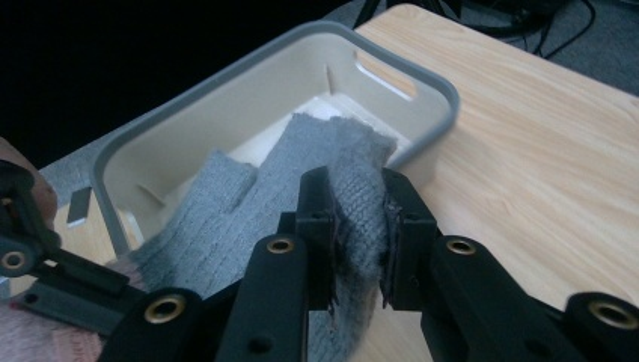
Measured from the camera, the spot at pixel (70, 180) is 1261mm away.
Along the camera's viewing axis, the bin near (136, 142) is 297mm out.
Weighing the spot at pixel (416, 275) against the spot at pixel (20, 80) for camera distance, the nearer is the spot at pixel (416, 275).
Straight-line distance, the bin near (136, 142) to the spot at pixel (20, 80): 981mm.
The scene depth at the spot at pixel (332, 38) is 333mm.
Between the spot at pixel (534, 255) and the spot at pixel (357, 254), the object deeper in the scene is the spot at pixel (534, 255).
The camera's distance to the spot at pixel (567, 52) comes out to 1256mm.
